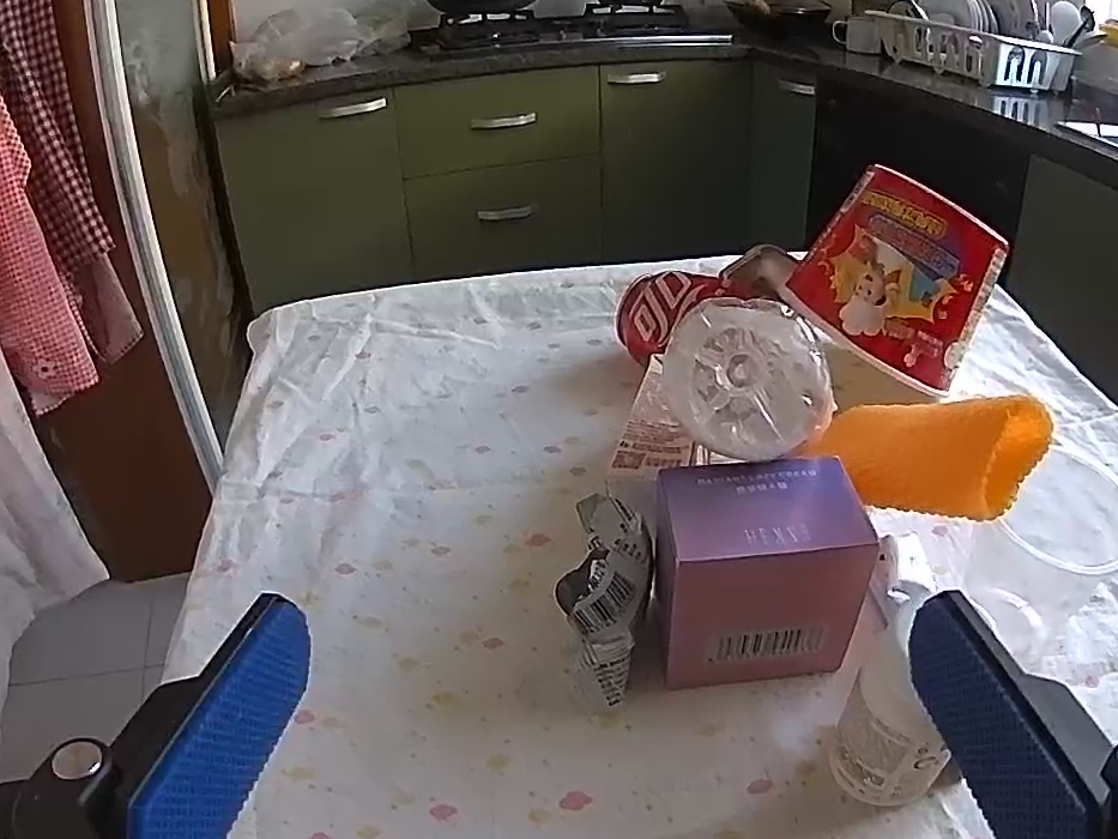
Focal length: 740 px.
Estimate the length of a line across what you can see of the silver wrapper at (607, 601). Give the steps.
True span ~ 3.7 cm
Edges: (555, 587), (645, 611)
Span in pixels = sqrt((645 - 555)**2 + (611 - 587)**2) = 93 px
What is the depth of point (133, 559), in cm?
116.7
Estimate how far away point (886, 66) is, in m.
1.39
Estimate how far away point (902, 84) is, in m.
1.20
